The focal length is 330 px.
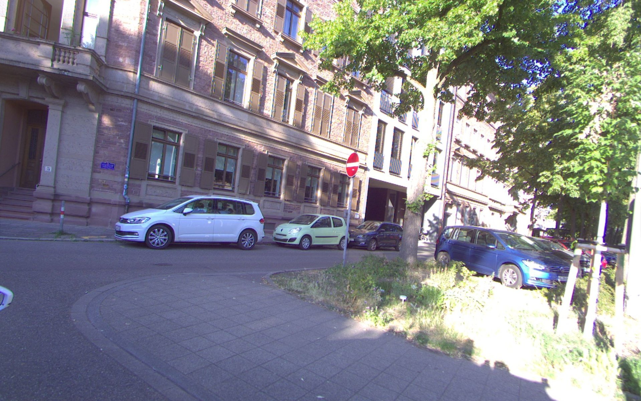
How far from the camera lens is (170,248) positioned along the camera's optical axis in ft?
32.1

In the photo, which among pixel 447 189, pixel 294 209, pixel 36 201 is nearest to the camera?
pixel 36 201

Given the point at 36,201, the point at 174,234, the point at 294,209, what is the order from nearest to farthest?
1. the point at 174,234
2. the point at 36,201
3. the point at 294,209

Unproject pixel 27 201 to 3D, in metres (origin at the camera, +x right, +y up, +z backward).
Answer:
(-10.38, 0.29, -11.60)

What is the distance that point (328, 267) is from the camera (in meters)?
8.68

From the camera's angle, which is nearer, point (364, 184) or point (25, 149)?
point (25, 149)

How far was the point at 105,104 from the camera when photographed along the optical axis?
457 inches

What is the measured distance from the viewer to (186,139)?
13.2m

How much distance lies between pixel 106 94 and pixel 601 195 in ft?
45.8

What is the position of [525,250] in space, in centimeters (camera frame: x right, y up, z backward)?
(590, -115, -953)

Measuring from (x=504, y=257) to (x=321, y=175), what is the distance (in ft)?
37.1

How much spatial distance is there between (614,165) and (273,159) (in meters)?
14.2

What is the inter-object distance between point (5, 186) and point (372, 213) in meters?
23.4

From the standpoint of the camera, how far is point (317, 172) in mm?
19140

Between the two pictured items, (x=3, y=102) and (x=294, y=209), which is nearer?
(x=3, y=102)

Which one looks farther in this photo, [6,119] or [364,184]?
[364,184]

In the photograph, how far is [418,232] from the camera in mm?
9381

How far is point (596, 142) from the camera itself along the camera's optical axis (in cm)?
474

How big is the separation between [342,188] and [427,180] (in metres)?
10.9

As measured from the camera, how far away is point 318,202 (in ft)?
62.1

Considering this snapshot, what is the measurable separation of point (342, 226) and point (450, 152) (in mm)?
19736

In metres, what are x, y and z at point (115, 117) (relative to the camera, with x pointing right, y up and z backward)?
(-7.34, 3.12, -11.69)

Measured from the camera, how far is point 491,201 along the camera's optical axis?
3945 cm
